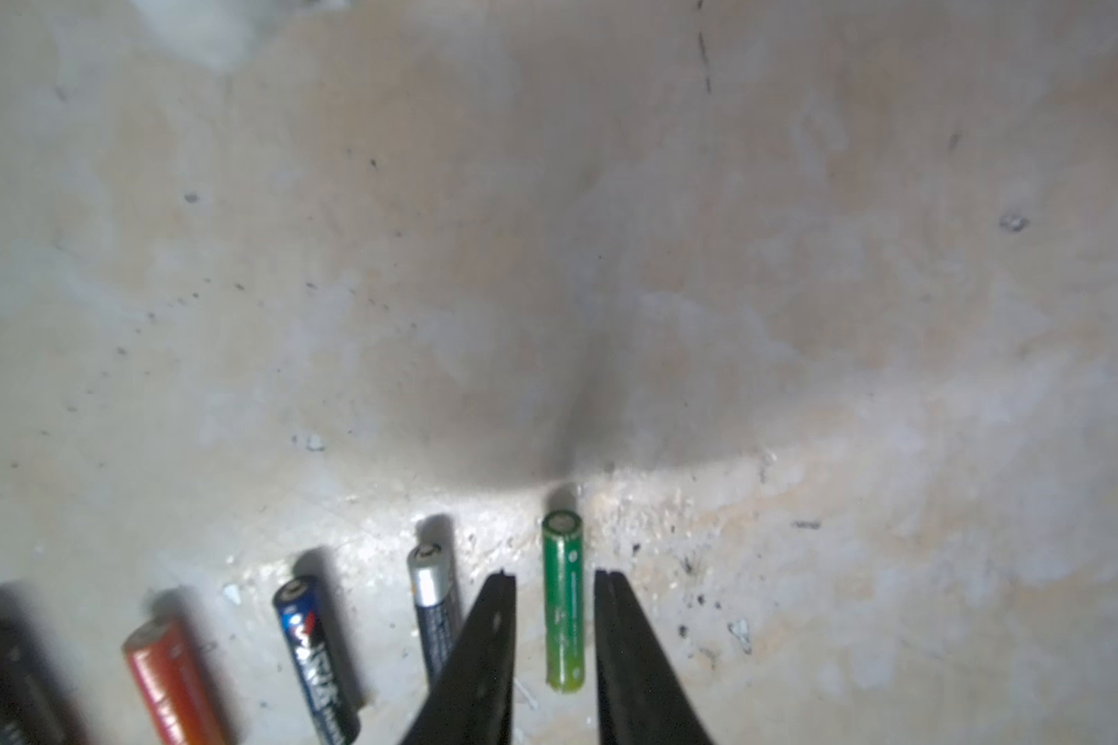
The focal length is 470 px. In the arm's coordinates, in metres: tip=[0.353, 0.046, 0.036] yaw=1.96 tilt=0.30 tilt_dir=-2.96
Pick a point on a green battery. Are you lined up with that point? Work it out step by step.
Green battery: pixel (562, 612)
Where the gripper would land: (550, 557)
Error right in the image ≈ 0.004 m
Error up in the image ≈ -0.015 m
Image right, in the arm's axes = (cos(yaw), sin(yaw)) = (cos(1.96), sin(1.96)) = (-0.379, 0.925)
Image up, in the arm's axes = (-sin(yaw), cos(yaw)) = (-0.925, -0.379)
Move = error right × image right + error up × image up = 0.004 × (-0.379, 0.925) + (-0.015) × (-0.925, -0.379) = (0.012, 0.009) m
New position = tip + move = (0.353, 0.046) + (0.012, 0.009) = (0.365, 0.055) m
Distance to move = √(0.012² + 0.009²) = 0.015 m
Lined up (within 0.02 m)? 0.015 < 0.02, so yes
